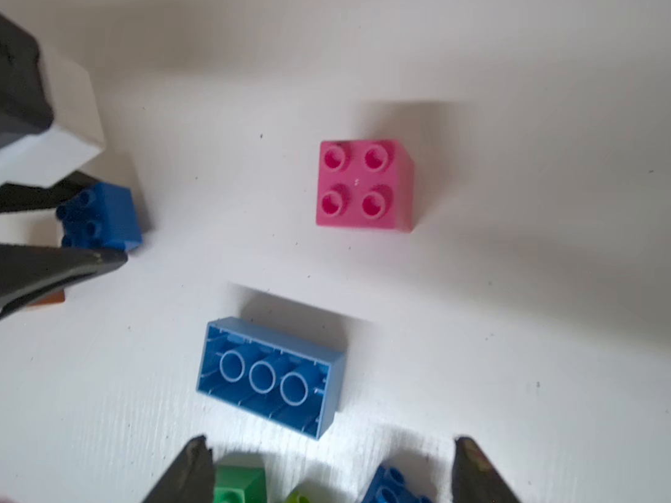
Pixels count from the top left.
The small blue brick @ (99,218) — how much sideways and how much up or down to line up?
Left: 11.8 centimetres; up: 0.0 centimetres
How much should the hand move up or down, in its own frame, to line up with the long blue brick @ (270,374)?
Down: 4.8 centimetres
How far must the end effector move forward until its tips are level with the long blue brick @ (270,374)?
About 7.7 centimetres
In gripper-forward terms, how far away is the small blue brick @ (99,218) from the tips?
About 12.7 centimetres
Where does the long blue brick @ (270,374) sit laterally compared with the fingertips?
Left: 2.7 centimetres
